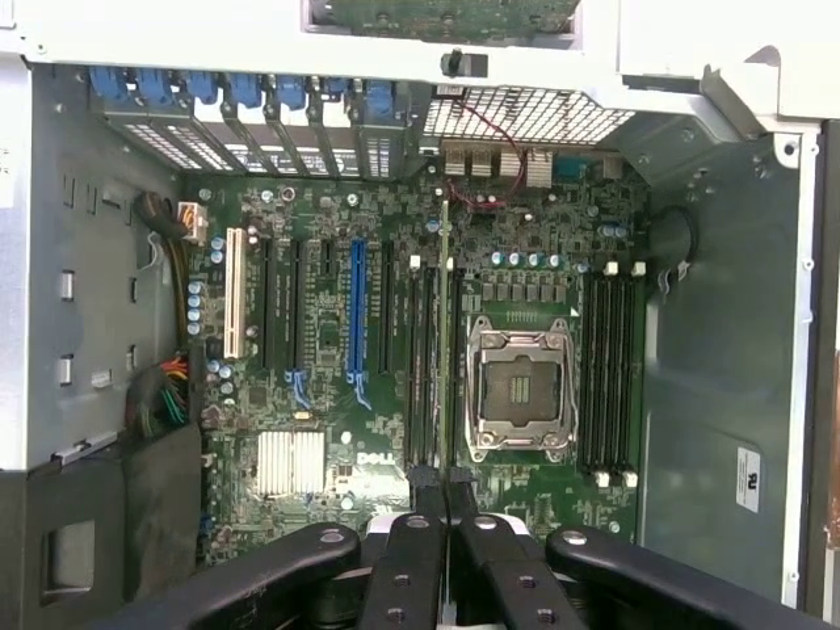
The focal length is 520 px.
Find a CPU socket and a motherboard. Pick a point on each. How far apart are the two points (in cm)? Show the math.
CPU socket: pixel (520, 370), depth ≈ 36.6 cm
Motherboard: pixel (336, 292), depth ≈ 36.0 cm
Offset across the image ≈ 14.0 cm
Depth offset = 36.6 − 36.0 = 0.6 cm
Total distance = √(offset across the image² + depth offset²) = √(14.0² + 0.6²) = 14.0 cm
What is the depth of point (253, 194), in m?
0.355
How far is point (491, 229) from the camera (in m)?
0.366
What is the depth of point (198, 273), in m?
0.352
